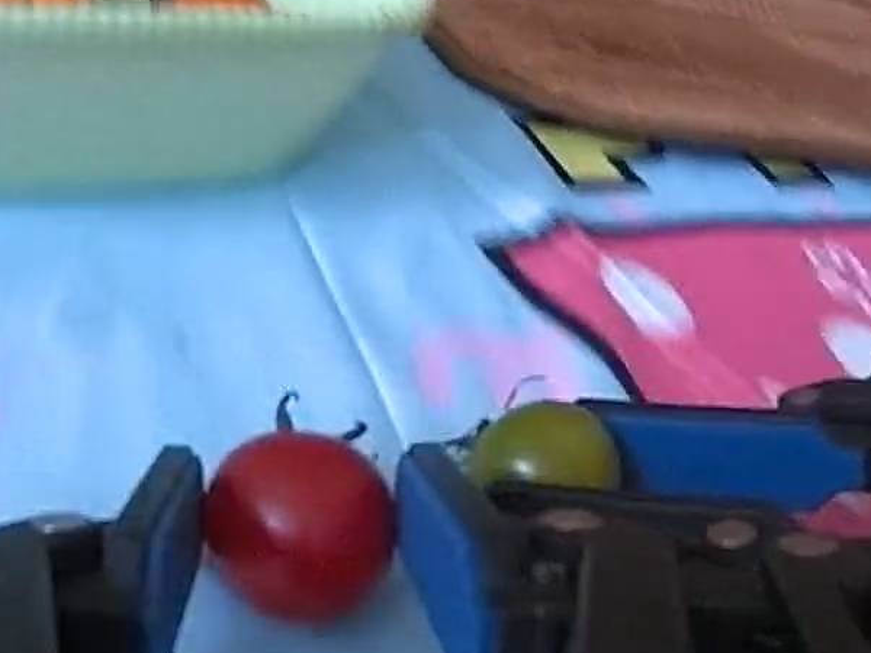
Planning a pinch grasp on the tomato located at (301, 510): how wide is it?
My estimate is 2.9 centimetres.
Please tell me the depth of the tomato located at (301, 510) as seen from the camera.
Roughly 14.9 centimetres from the viewpoint.
